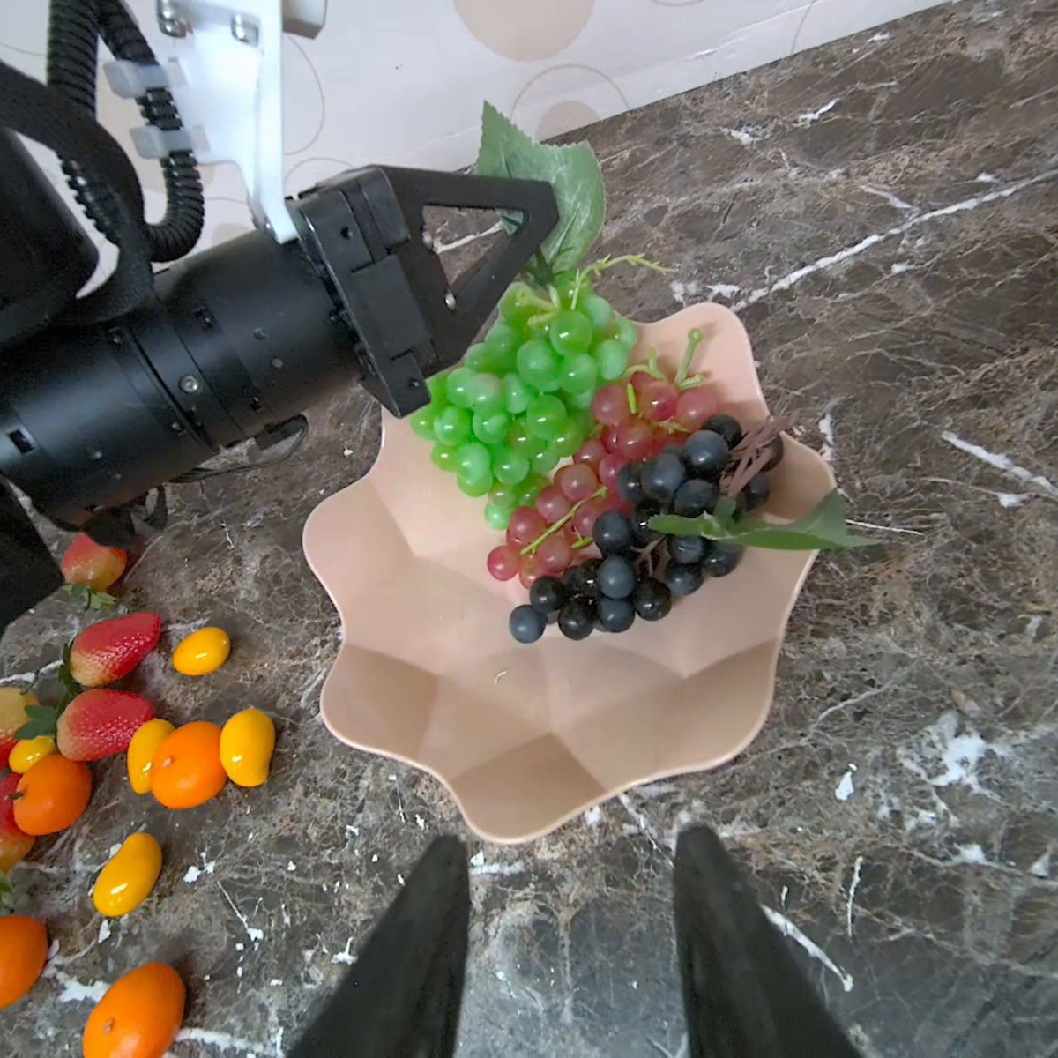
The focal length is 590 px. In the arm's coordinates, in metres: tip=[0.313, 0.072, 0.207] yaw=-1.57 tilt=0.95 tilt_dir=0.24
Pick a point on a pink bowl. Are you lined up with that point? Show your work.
Pink bowl: pixel (531, 733)
Where the gripper would land, going straight down: (708, 835)
Error right in the image ≈ -0.073 m
Error up in the image ≈ 0.040 m
Image right, in the arm's axes = (cos(yaw), sin(yaw)) = (cos(-1.57), sin(-1.57)) = (0.001, -1.000)
Image up, in the arm's axes = (-sin(yaw), cos(yaw)) = (1.000, 0.001)
Move = error right × image right + error up × image up = -0.073 × (0.001, -1.000) + 0.040 × (1.000, 0.001) = (0.040, 0.073) m
New position = tip + move = (0.313, 0.072) + (0.040, 0.073) = (0.353, 0.145) m
Length of the move = √(0.040² + 0.073²) = 0.083 m
Lined up (within 0.02 m)? 0.083 ≥ 0.02, so no
